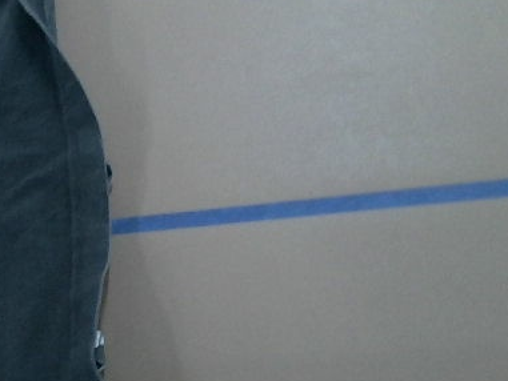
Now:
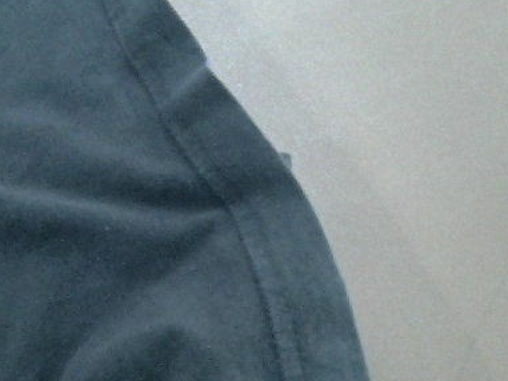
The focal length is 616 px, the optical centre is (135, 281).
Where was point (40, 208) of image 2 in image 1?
out of view
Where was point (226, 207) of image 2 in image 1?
out of view
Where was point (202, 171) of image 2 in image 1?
out of view
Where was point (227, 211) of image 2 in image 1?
out of view
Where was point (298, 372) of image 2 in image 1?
out of view
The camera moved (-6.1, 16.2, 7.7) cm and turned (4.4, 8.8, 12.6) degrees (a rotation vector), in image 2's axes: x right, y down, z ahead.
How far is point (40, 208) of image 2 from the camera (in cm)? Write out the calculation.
In image 1: out of view, so can't triangulate
Estimated depth ≈ 20.1 cm
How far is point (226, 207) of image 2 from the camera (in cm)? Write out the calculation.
In image 1: out of view, so can't triangulate
Estimated depth ≈ 18.8 cm
